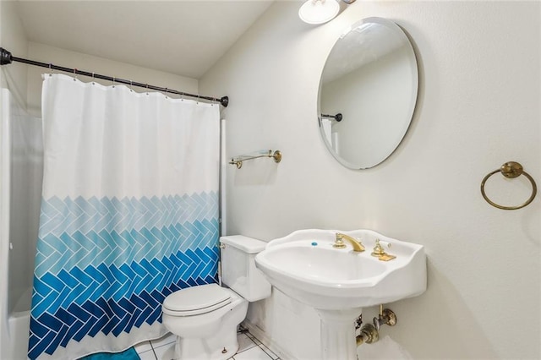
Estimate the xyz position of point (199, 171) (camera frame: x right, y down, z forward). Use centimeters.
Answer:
(-59, -7, 216)

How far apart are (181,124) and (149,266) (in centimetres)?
113

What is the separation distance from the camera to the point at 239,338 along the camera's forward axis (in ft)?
6.30

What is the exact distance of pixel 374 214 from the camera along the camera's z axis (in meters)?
1.13

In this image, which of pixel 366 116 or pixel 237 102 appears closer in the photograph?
pixel 366 116

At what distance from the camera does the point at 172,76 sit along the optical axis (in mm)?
2770

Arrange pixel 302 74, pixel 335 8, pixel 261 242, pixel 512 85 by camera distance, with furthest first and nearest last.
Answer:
pixel 261 242
pixel 302 74
pixel 335 8
pixel 512 85

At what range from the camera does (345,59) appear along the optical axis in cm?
127

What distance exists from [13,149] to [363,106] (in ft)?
6.76

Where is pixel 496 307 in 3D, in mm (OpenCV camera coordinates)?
(687, 387, 786)

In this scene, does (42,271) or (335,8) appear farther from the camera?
(42,271)

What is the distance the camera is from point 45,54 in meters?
2.19

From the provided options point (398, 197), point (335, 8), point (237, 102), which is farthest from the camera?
point (237, 102)

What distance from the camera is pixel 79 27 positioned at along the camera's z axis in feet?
6.44

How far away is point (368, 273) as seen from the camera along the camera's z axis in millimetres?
1021

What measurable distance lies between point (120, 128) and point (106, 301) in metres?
1.22

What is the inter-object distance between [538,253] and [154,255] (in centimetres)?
207

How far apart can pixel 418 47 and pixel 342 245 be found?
86cm

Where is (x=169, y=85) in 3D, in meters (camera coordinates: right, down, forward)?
(-1.08, -1.00, 2.76)

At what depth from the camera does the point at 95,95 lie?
1812 mm

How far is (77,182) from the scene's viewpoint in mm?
1722

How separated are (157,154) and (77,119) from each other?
21.3 inches

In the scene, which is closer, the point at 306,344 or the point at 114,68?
the point at 306,344
